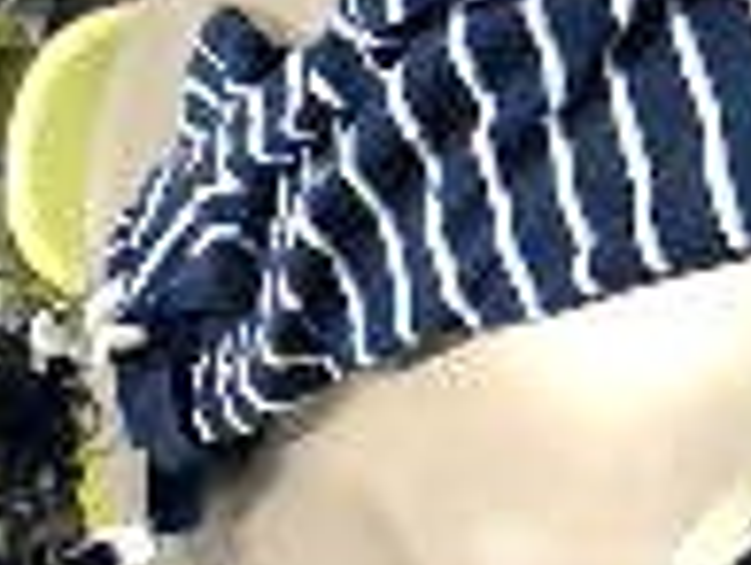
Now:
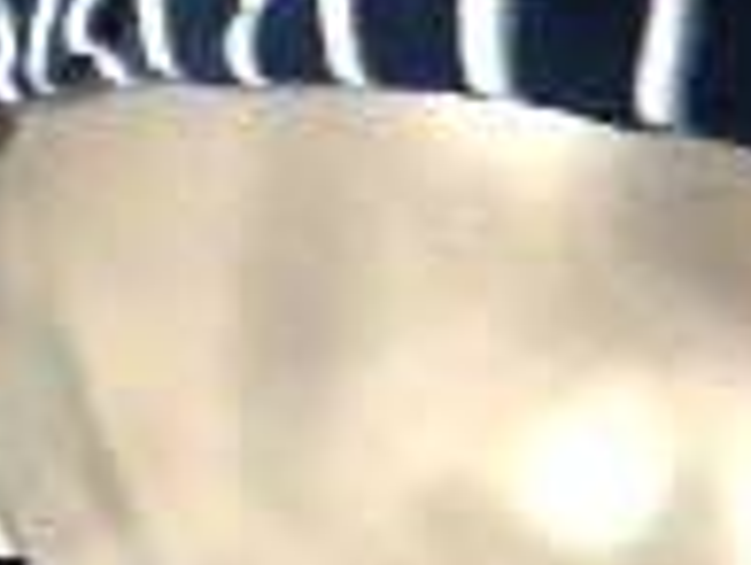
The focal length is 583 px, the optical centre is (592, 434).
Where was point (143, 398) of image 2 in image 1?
out of view
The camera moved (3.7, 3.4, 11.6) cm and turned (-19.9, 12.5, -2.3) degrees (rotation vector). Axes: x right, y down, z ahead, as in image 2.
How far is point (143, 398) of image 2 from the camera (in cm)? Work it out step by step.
In image 1: out of view, so can't triangulate
Estimated depth: about 16.9 cm
